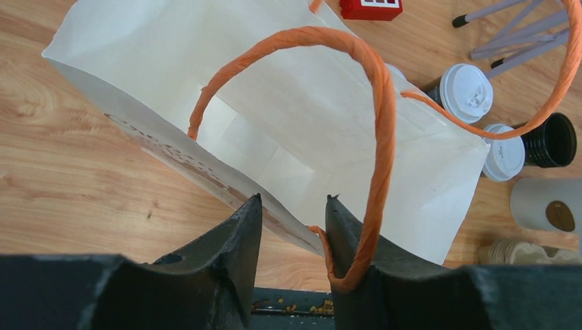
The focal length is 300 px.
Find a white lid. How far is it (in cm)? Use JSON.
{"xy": [465, 85], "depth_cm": 42.5}
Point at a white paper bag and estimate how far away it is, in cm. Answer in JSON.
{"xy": [283, 147], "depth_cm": 42.4}
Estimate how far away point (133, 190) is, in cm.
35.4
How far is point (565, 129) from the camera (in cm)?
49.1
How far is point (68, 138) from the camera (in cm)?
33.4
